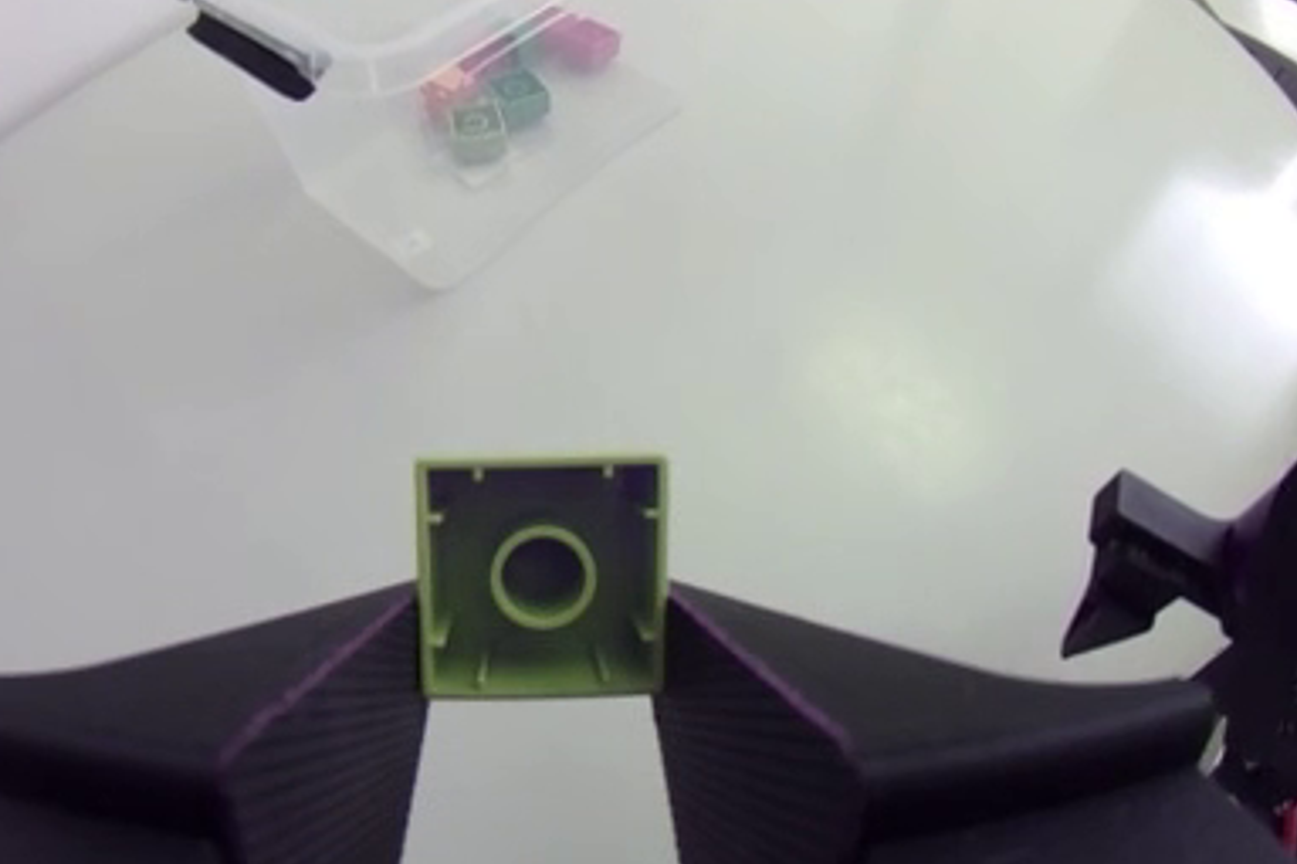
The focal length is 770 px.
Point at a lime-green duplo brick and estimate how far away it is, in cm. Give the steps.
Location: (540, 530)
Opposite edges: (418, 577), (665, 577)
Apparent size = 665 - 418 = 247 px
True size ≈ 3.3 cm
Depth = focal length × true size / apparent size = 770 × 3.3 / 247 = 10.3 cm
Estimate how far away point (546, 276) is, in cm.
41.8
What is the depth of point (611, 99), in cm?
48.7
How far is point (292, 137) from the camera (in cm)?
39.7
